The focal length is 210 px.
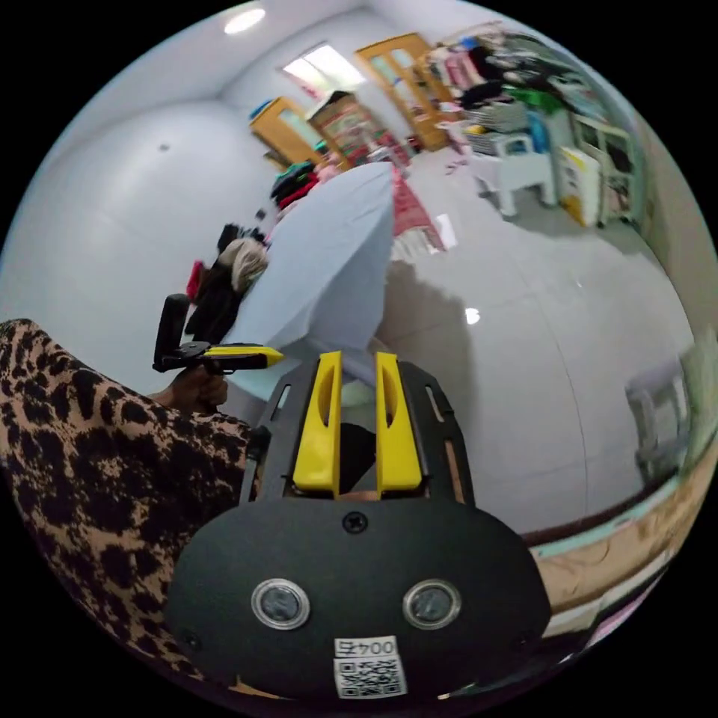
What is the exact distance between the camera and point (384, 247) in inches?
24.72

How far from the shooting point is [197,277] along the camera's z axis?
1141mm

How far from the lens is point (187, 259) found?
1200 millimetres

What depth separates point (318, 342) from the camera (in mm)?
666

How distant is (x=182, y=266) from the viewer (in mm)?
1167

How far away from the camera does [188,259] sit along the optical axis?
1213mm
